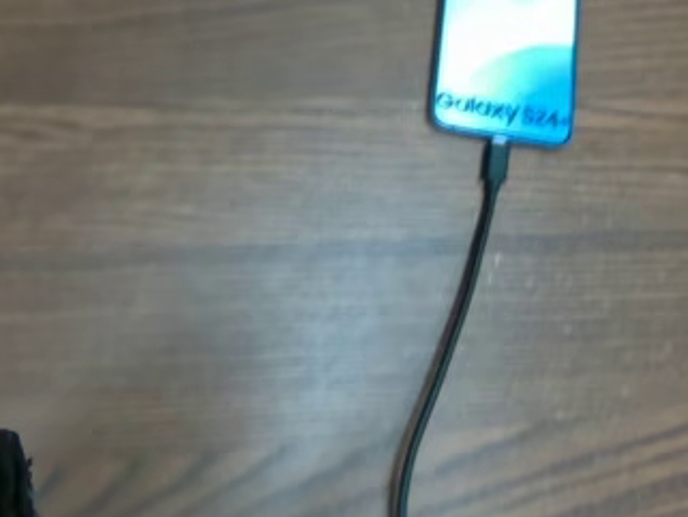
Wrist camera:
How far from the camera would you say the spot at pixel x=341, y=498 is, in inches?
Roughly 12.4 inches
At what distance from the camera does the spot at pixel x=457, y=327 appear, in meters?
Roughly 0.332 meters
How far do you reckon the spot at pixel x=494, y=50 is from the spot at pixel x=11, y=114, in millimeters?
Roughly 239 millimeters
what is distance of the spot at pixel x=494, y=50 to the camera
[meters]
Roughly 0.357 meters
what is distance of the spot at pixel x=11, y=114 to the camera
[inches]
Roughly 12.8 inches
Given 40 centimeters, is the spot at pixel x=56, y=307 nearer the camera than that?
Yep
